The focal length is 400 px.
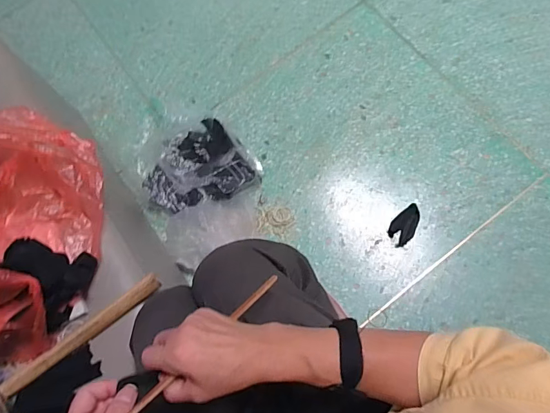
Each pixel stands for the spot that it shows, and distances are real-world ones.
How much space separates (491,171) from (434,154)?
14.9 centimetres

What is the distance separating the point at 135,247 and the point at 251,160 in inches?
14.46

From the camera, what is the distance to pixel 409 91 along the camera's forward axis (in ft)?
3.629

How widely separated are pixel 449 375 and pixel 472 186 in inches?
31.50

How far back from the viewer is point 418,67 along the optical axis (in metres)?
1.125

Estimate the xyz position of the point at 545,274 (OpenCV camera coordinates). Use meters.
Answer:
(0.649, 0.164, 0.963)

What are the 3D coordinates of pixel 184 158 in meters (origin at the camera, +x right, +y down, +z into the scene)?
(-0.222, -0.119, 0.996)

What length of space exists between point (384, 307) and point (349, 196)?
0.284 meters

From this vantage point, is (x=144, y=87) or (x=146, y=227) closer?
(x=146, y=227)

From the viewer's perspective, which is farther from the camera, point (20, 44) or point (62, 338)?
point (20, 44)

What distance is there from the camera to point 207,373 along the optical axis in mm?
362

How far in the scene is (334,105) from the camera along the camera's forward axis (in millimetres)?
1105

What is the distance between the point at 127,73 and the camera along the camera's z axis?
45.84 inches

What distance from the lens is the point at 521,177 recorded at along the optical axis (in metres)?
1.029

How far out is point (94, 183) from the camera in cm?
66.2

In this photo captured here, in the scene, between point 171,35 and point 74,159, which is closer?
point 74,159

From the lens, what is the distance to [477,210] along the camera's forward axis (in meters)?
1.011

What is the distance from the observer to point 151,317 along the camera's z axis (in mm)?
582

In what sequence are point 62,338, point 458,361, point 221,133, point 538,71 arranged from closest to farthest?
1. point 458,361
2. point 62,338
3. point 221,133
4. point 538,71

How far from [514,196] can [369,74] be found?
49.9 centimetres

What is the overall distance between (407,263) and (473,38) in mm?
682

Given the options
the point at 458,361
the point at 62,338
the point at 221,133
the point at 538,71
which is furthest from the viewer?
the point at 538,71

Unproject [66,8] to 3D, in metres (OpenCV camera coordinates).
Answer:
(-0.640, -0.611, 1.249)
